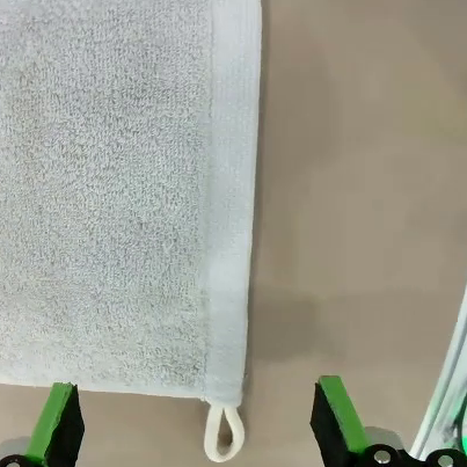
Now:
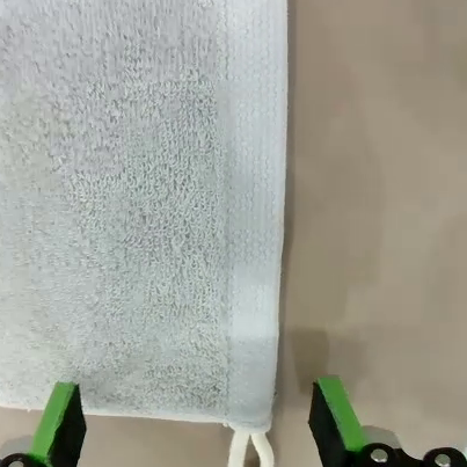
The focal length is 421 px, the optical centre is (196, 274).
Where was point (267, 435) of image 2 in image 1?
[237, 408]
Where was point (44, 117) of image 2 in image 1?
[62, 140]
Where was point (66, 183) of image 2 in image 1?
[78, 195]
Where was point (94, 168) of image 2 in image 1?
[102, 184]
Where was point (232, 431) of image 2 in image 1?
[208, 405]
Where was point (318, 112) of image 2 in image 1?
[282, 144]
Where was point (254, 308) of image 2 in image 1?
[227, 300]
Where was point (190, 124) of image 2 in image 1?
[180, 152]
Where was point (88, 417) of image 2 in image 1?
[86, 393]
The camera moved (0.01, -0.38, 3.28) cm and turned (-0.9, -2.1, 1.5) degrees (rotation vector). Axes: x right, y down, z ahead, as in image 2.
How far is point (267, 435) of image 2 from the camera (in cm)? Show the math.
In image 1: (237, 408)
Lens distortion: too large to triangulate
Estimated depth: about 16.0 cm
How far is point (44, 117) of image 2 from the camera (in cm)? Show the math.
In image 1: (62, 140)
Lens distortion: too large to triangulate
Estimated depth: about 12.0 cm
